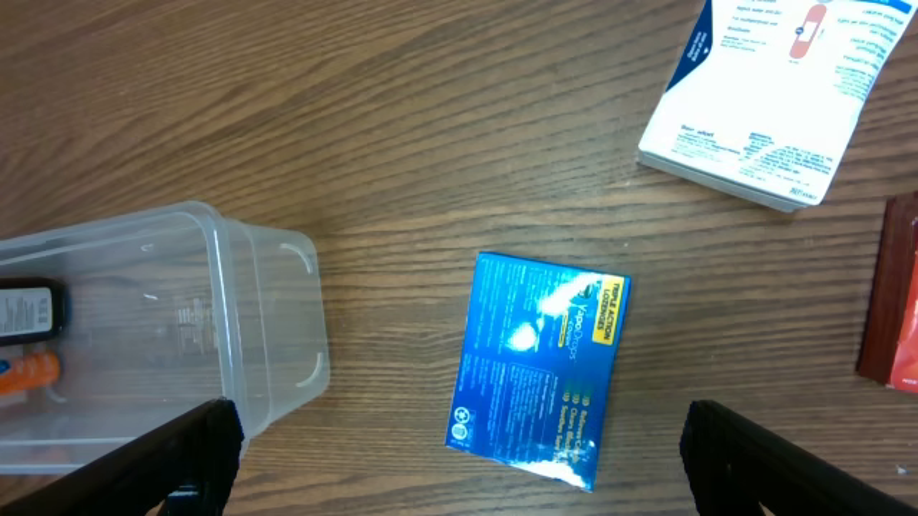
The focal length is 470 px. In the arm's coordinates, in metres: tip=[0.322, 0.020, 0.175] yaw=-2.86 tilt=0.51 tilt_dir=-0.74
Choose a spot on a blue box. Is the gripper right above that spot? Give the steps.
Blue box: pixel (547, 308)
Where the gripper would land: (540, 323)
Offset right in the picture ≈ 0.003 m
Offset up in the picture ≈ 0.008 m
Picture right, in the arm's axes = (cos(yaw), sin(yaw)) = (cos(-2.86), sin(-2.86)) = (-0.961, -0.278)
Picture up, in the arm's axes = (-sin(yaw), cos(yaw)) = (0.278, -0.961)
Move = offset right × picture right + offset up × picture up = 0.003 × (-0.961, -0.278) + 0.008 × (0.278, -0.961) = (-0.001, -0.009) m
New position = tip + move = (0.322, 0.020) + (-0.001, -0.009) = (0.321, 0.011) m
Distance to move = √((-0.001)² + (-0.009)²) = 0.009 m
Lined up (within 0.02 m)? 0.009 < 0.02, so yes
